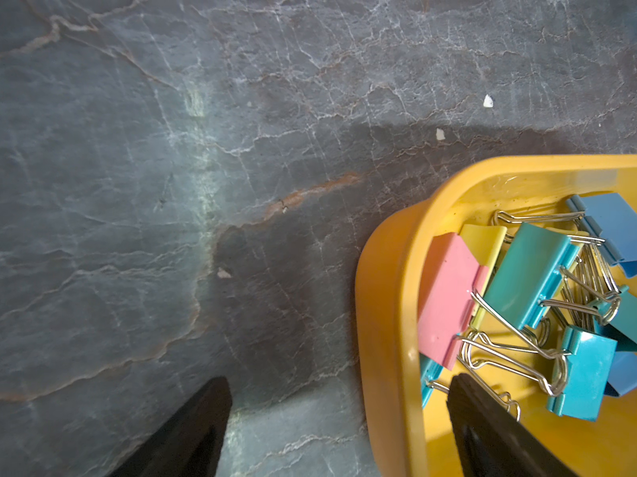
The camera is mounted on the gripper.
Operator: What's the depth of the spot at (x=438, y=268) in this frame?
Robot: 120 millimeters.
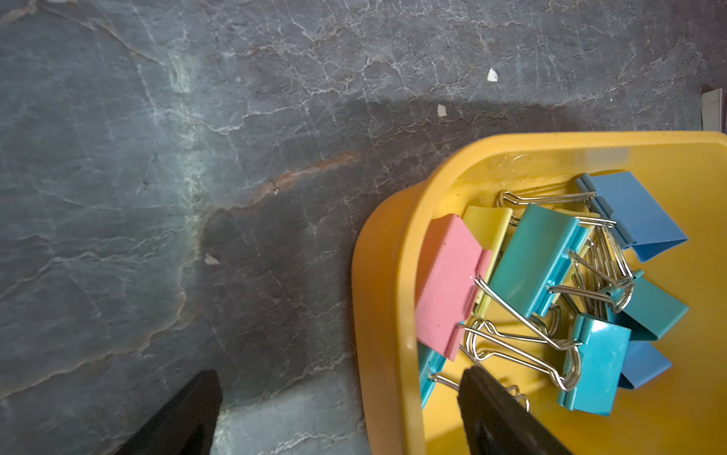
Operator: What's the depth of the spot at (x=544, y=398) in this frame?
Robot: 203 millimeters.
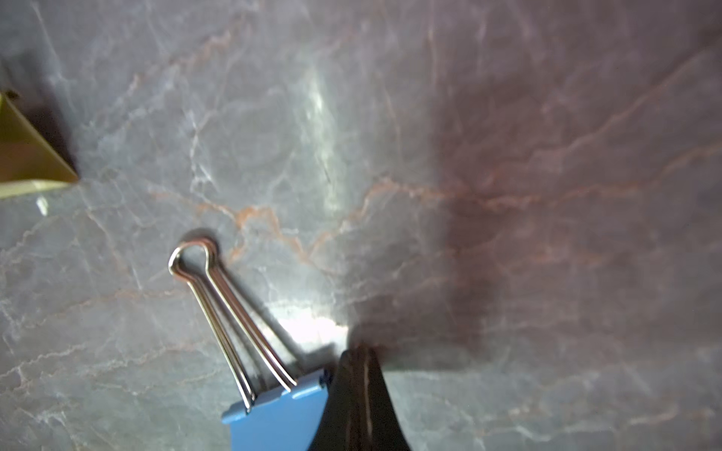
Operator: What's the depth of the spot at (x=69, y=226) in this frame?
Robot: 107 millimeters.
